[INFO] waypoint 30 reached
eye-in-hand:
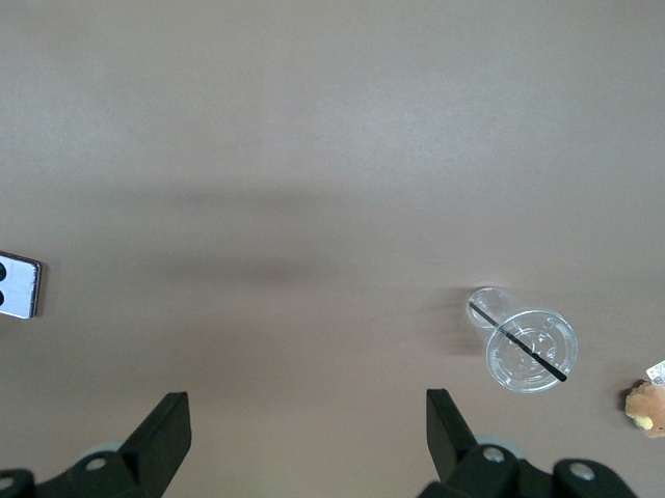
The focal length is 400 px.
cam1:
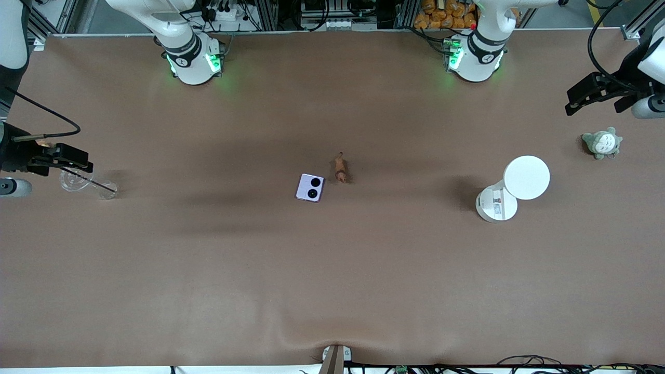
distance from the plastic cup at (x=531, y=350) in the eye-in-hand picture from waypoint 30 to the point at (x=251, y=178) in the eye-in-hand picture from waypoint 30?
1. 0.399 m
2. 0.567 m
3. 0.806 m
1
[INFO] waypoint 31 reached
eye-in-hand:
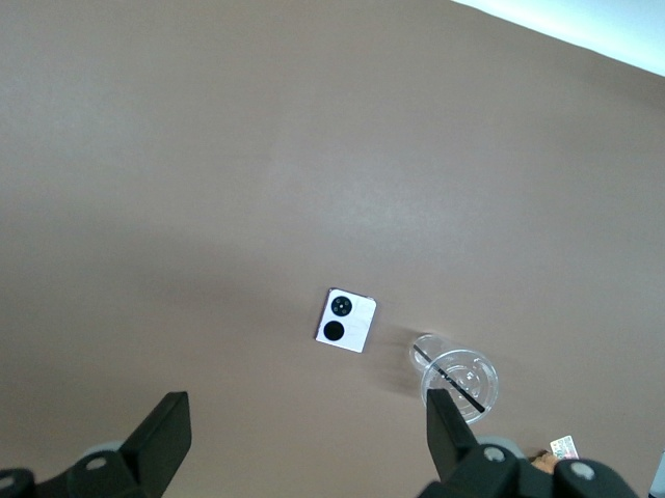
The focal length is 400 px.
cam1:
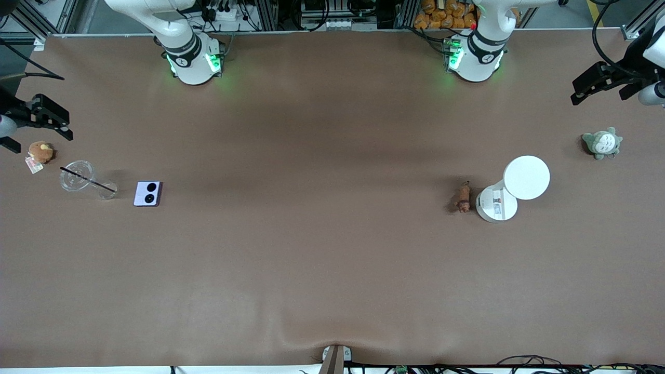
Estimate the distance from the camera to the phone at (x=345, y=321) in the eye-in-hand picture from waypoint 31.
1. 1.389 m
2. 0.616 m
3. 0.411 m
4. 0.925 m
2
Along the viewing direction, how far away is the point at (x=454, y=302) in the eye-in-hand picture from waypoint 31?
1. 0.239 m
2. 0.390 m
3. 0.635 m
3
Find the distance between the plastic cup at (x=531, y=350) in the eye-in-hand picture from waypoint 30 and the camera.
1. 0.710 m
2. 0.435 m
2
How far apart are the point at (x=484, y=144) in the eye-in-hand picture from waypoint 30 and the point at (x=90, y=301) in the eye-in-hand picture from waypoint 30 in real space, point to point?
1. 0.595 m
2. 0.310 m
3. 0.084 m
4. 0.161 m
1
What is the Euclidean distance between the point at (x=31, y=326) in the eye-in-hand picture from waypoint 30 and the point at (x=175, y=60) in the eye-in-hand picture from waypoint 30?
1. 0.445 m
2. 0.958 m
1
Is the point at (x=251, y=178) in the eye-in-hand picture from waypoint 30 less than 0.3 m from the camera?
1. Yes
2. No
2
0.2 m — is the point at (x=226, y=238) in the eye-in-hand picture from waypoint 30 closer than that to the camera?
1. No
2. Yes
1
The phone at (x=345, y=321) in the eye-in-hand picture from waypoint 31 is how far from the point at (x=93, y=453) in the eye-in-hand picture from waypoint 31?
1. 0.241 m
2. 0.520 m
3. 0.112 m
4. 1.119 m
2
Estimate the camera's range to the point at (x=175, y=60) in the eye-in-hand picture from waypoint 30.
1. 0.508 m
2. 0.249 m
1
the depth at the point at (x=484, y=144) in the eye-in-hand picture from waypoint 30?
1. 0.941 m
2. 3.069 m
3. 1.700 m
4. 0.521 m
4
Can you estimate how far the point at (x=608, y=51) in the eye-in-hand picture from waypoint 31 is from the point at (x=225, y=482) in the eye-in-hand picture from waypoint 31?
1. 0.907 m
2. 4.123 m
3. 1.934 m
1
